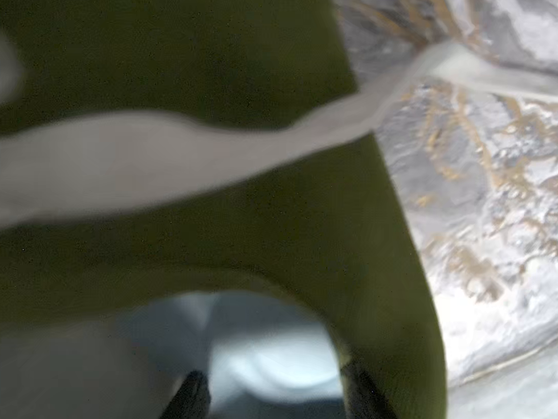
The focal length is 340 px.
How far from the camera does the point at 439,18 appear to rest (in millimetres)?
97

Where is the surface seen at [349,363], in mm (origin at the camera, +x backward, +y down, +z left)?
(-108, 44, -22)

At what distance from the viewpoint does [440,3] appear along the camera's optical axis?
0.096 m

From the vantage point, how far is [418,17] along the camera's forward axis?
0.097 m

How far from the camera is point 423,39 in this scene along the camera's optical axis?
99mm

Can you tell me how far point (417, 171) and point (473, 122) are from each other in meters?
0.022

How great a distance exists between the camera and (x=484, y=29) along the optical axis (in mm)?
100

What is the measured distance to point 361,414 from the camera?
83mm

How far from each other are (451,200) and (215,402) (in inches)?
4.62

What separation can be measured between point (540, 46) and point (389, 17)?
1.90 inches

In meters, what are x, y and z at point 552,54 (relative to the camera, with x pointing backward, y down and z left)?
(-0.103, -0.044, -0.084)

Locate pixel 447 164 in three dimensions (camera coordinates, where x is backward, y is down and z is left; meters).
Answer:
(-0.115, -0.014, -0.057)

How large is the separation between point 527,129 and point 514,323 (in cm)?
7.6

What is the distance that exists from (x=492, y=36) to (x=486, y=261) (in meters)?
0.074

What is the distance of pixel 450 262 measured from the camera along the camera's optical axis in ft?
0.424

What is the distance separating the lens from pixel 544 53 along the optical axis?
10.3cm

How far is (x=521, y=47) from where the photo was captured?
10.2 centimetres
